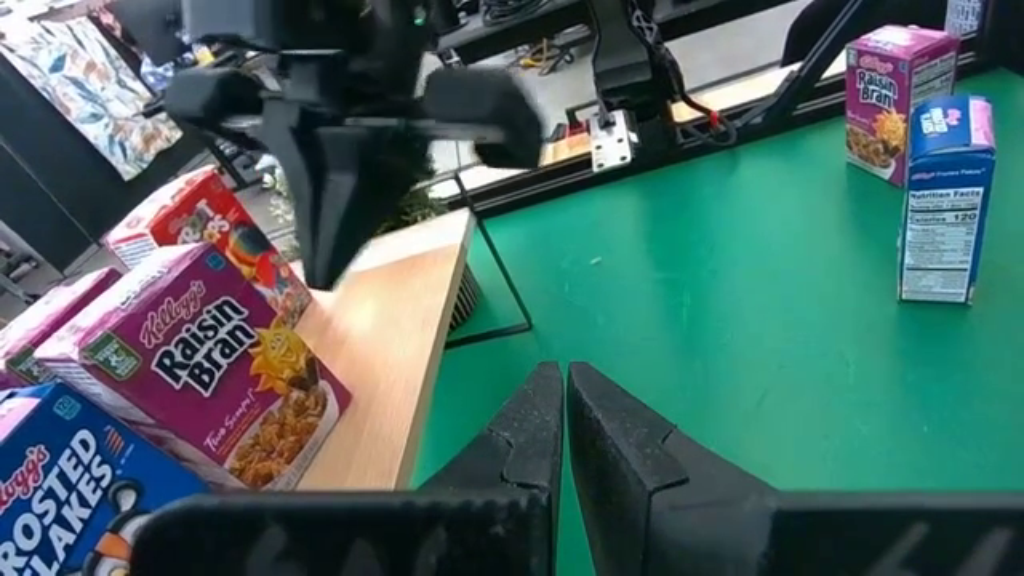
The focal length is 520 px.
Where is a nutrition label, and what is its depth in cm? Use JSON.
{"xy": [944, 210], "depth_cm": 32.1}
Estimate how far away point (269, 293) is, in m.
0.376
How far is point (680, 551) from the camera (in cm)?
5.0
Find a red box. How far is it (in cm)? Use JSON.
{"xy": [189, 213], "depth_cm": 32.9}
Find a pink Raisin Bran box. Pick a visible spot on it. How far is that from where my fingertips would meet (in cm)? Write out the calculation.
Where the fingertips would meet: at (564, 383), depth ≈ 11.0 cm
Pink Raisin Bran box: at (180, 351), depth ≈ 22.8 cm
Ahead = object depth − fingertip depth = 22.8 − 11.0 = 11.8 cm
Right of the fingertips ≈ -15.9 cm
Down from the fingertips ≈ 0.7 cm
Distance = √(ahead² + right² + down²) = √(11.8² + (-15.9)² + 0.7²) = 19.8 cm
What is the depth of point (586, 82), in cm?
315.5
